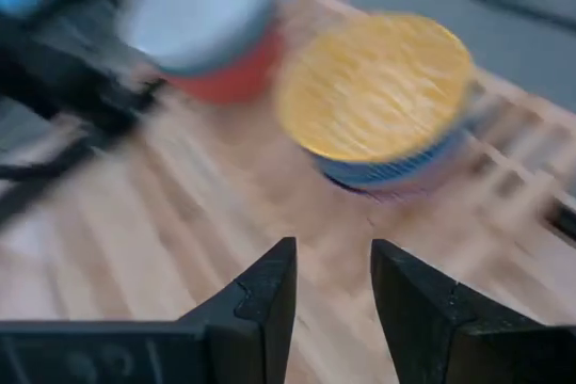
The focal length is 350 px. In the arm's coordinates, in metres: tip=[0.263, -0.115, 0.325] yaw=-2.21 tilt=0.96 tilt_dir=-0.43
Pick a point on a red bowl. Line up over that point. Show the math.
Red bowl: pixel (237, 65)
Where the gripper would land: (400, 367)
Error right in the image ≈ -0.100 m
Error up in the image ≈ 0.233 m
Image right, in the arm's axes = (cos(yaw), sin(yaw)) = (cos(-2.21), sin(-2.21)) = (-0.597, -0.803)
Image up, in the arm's axes = (-sin(yaw), cos(yaw)) = (0.803, -0.597)
Move = error right × image right + error up × image up = -0.100 × (-0.597, -0.803) + 0.233 × (0.803, -0.597) = (0.247, -0.059) m
Goal = tip + move = (0.263, -0.115) + (0.247, -0.059) = (0.510, -0.174) m
Length of the move = √(0.247² + (-0.059)²) = 0.254 m
Lined up before the move (within 0.02 m)? 0.254 ≥ 0.02, so no
